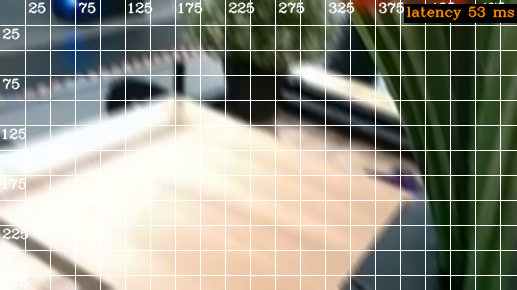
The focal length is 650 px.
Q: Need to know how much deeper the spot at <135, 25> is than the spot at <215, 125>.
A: around 328.6 centimeters
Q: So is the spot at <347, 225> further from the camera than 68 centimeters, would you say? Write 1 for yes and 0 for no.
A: 0
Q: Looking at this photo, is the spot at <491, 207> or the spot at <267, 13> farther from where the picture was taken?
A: the spot at <267, 13>
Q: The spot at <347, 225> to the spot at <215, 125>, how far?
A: around 15.2 centimeters
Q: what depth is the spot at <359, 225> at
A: around 40.0 centimeters
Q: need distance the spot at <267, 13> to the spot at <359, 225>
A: around 41.5 centimeters
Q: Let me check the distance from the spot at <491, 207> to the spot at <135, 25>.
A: around 383.6 centimeters
